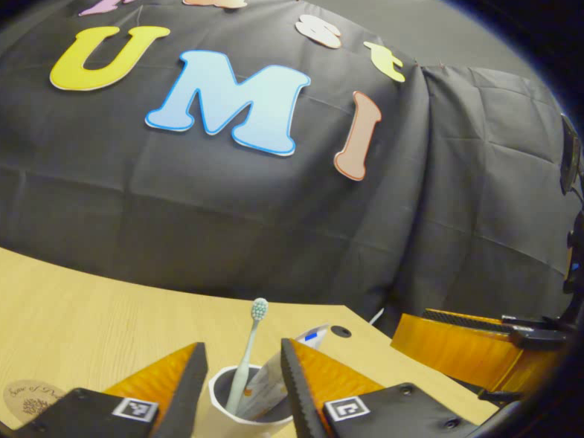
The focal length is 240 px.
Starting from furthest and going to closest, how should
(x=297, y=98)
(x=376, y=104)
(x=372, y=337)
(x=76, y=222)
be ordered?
(x=376, y=104) → (x=297, y=98) → (x=372, y=337) → (x=76, y=222)

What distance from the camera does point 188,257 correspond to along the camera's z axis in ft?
1.830

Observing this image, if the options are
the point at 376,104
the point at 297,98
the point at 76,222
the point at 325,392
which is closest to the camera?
the point at 325,392

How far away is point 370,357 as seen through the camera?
16.66 inches

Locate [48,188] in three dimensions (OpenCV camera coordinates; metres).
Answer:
(-0.594, -0.106, 0.355)

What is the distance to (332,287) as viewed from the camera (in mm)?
787

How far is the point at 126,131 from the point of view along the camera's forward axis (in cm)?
45.1

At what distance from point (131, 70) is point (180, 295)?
2.331 ft

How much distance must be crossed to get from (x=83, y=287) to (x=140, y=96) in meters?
0.550

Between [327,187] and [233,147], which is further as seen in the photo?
[327,187]

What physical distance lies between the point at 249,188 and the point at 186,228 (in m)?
0.201

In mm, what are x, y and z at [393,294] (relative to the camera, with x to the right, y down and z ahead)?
(439, 340, 892)

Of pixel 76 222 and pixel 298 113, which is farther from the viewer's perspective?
pixel 298 113

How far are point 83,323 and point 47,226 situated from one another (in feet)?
1.228

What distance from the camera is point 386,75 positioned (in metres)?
0.806

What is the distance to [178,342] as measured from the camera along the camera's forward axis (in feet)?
0.977

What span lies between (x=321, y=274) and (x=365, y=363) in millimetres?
390

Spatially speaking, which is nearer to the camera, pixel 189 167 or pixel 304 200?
pixel 189 167

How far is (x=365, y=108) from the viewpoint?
752 millimetres

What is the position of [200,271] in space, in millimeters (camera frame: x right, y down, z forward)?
(-237, 158, 576)

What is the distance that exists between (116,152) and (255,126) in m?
0.372

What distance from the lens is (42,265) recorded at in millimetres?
289

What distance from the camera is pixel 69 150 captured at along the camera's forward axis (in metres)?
0.377
